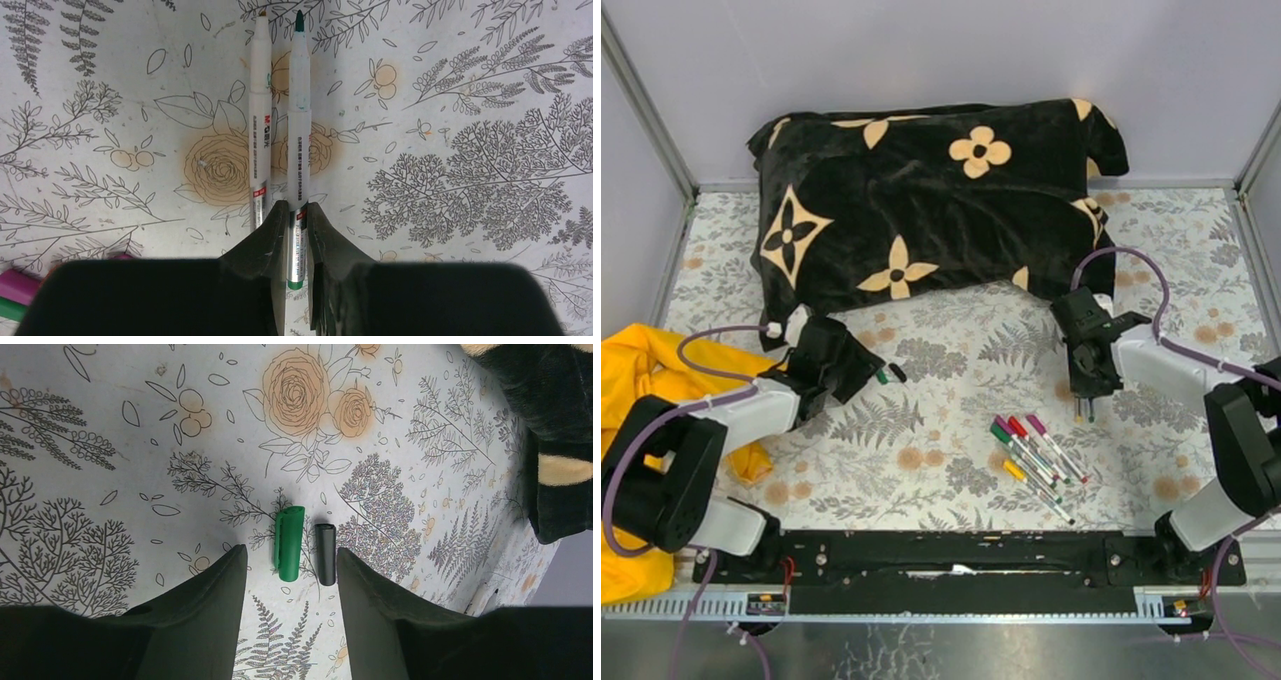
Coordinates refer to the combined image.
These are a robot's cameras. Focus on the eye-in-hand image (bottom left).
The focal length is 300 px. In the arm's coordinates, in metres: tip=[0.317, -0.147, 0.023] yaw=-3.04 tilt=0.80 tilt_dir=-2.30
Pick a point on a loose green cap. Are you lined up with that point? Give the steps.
Loose green cap: pixel (289, 543)
Spot straight below the gripper: (281, 544)
Gap right in the image ≈ 0.004 m
Gap up in the image ≈ 0.001 m
Image right, in the arm's axes = (cos(yaw), sin(yaw)) = (cos(-3.04), sin(-3.04)) = (-0.995, -0.101)
Image up, in the arm's axes = (-sin(yaw), cos(yaw)) = (0.101, -0.995)
Move = gap right × image right + gap up × image up = 0.004 × (-0.995, -0.101) + 0.001 × (0.101, -0.995) = (-0.004, -0.001) m
New position = tip + move = (0.317, -0.147) + (-0.004, -0.001) = (0.313, -0.148) m
Length of the move = √((-0.004)² + (-0.001)²) = 0.004 m
Lined up (within 0.02 m)? 0.004 < 0.02, so yes
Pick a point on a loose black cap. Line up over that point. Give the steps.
Loose black cap: pixel (325, 554)
Spot straight below the gripper: (281, 544)
Gap right in the image ≈ 0.031 m
Gap up in the image ≈ -0.014 m
Image right, in the arm's axes = (cos(yaw), sin(yaw)) = (cos(-3.04), sin(-3.04)) = (-0.995, -0.101)
Image up, in the arm's axes = (-sin(yaw), cos(yaw)) = (0.101, -0.995)
Move = gap right × image right + gap up × image up = 0.031 × (-0.995, -0.101) + (-0.014) × (0.101, -0.995) = (-0.032, 0.011) m
New position = tip + move = (0.317, -0.147) + (-0.032, 0.011) = (0.285, -0.136) m
Length of the move = √((-0.032)² + 0.011²) = 0.034 m
Lined up before moving (within 0.02 m)? 0.034 ≥ 0.02, so no
